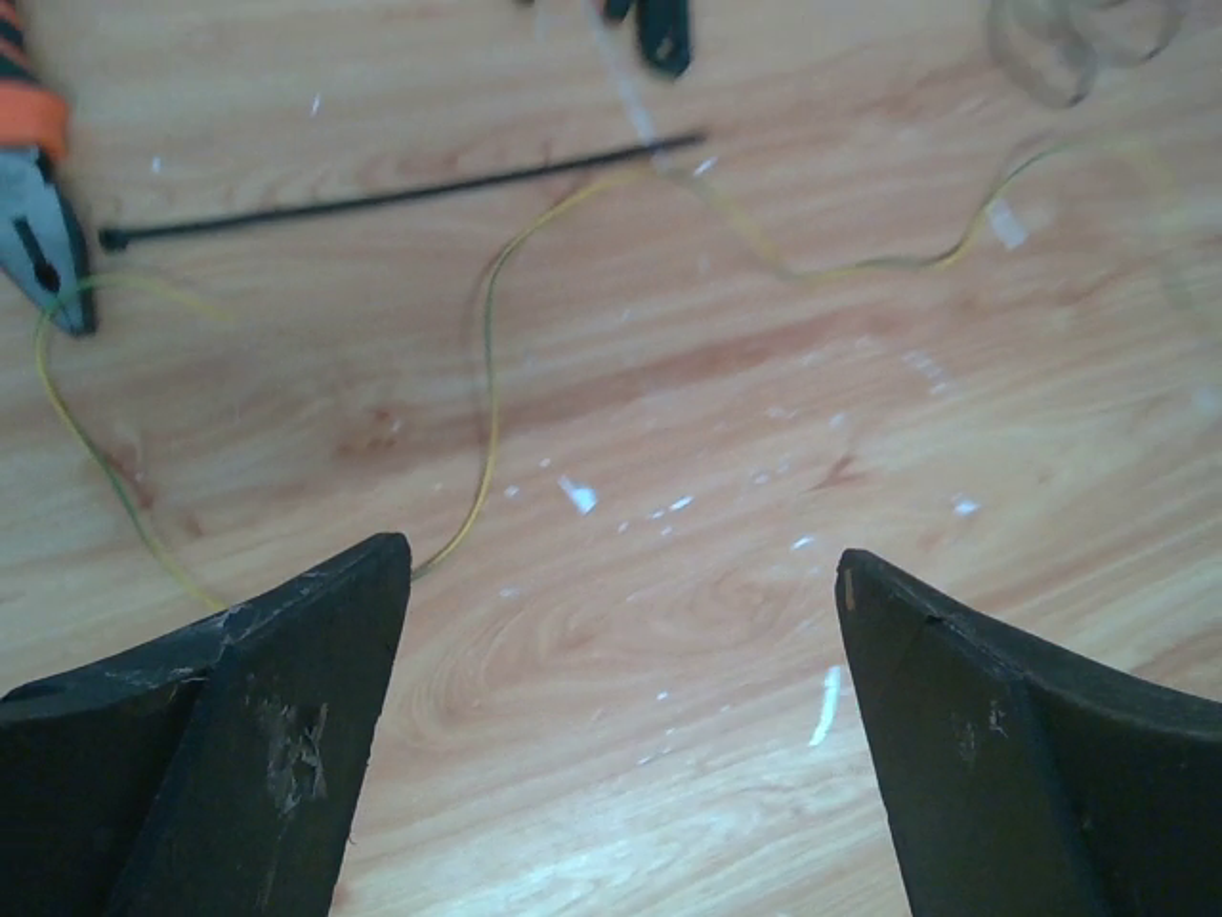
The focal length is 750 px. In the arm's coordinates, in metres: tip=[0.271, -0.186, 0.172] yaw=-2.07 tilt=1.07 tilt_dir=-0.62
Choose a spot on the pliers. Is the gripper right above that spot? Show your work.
Pliers: pixel (44, 249)
Spot straight below the gripper: (544, 578)
Offset right in the picture ≈ -0.182 m
Offset up in the picture ≈ 0.108 m
Picture right, in the arm's axes = (cos(yaw), sin(yaw)) = (cos(-2.07), sin(-2.07)) = (-0.479, -0.878)
Picture up, in the arm's axes = (-sin(yaw), cos(yaw)) = (0.878, -0.479)
Move = offset right × picture right + offset up × picture up = -0.182 × (-0.479, -0.878) + 0.108 × (0.878, -0.479) = (0.182, 0.108) m
Target = tip + move = (0.271, -0.186) + (0.182, 0.108) = (0.453, -0.078) m
Length of the move = √(0.182² + 0.108²) = 0.212 m
Lined up (within 0.02 m)? 0.212 ≥ 0.02, so no
